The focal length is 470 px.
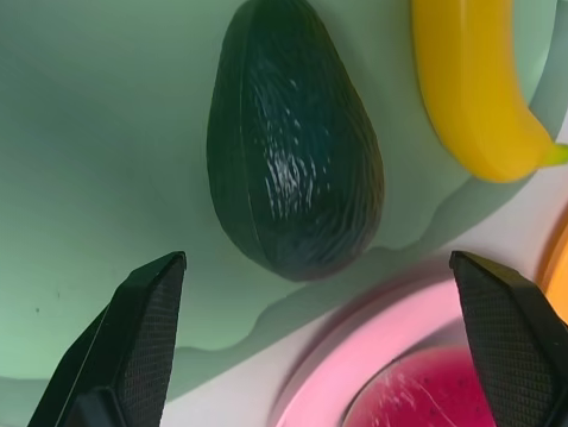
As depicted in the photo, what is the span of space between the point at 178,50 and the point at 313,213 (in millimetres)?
72

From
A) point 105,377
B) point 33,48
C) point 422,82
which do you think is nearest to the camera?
point 105,377

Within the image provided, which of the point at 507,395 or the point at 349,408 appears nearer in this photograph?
the point at 507,395

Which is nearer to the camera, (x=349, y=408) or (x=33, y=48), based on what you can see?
(x=33, y=48)

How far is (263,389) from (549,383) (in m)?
0.169

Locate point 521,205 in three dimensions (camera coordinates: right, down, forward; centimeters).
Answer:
(12.7, -0.4, 25.2)

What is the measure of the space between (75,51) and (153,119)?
31 millimetres

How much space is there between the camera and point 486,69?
0.183m

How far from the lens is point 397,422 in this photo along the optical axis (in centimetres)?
23.4

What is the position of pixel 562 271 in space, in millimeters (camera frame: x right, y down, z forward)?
(161, 34, 268)

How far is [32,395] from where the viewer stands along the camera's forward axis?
182 mm

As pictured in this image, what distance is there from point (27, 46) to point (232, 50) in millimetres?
61

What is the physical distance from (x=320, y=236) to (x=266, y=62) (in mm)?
56

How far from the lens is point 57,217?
6.43 inches

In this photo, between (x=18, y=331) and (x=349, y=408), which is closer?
(x=18, y=331)

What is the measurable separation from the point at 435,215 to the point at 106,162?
6.05 inches

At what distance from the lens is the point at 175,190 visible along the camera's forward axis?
17.7cm

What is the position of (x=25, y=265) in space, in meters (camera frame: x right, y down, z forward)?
(-0.093, 0.019, 0.165)

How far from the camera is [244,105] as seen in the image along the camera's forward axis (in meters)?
0.146

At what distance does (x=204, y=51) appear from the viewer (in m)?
0.163

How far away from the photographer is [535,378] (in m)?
0.085

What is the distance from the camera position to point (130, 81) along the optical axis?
157 millimetres

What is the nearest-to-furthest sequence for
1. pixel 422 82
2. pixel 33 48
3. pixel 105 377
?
pixel 105 377
pixel 33 48
pixel 422 82
